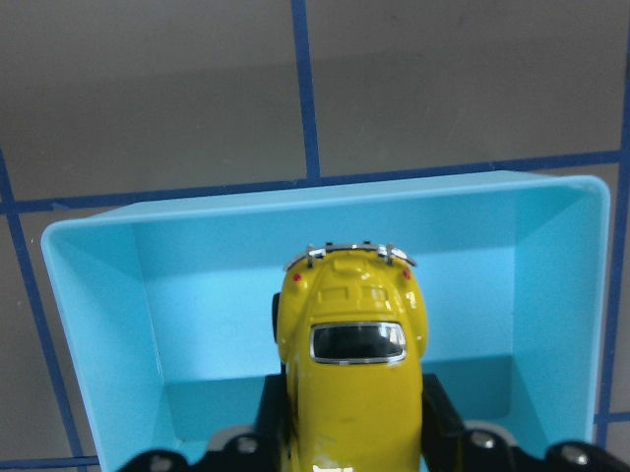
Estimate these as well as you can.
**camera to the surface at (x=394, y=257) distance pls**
~14.2 centimetres.

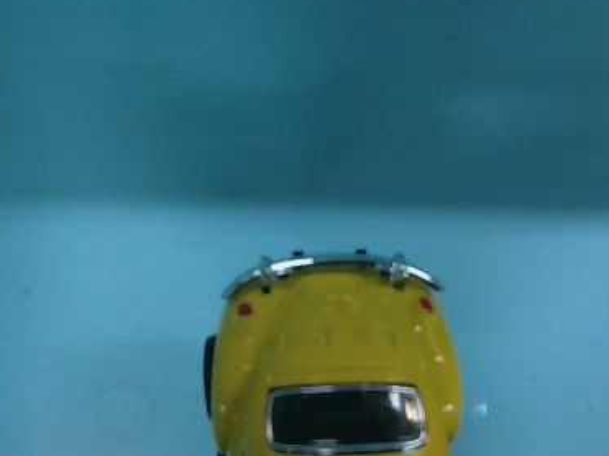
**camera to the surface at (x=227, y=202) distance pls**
~18.0 centimetres.

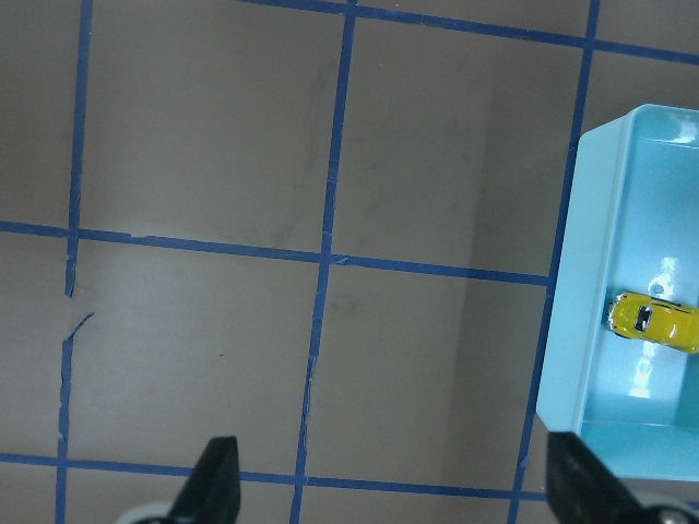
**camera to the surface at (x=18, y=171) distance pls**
~48.1 centimetres.

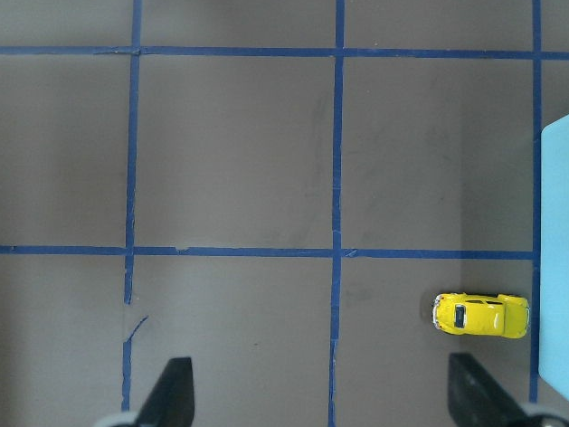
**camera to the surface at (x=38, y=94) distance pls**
~50.1 centimetres.

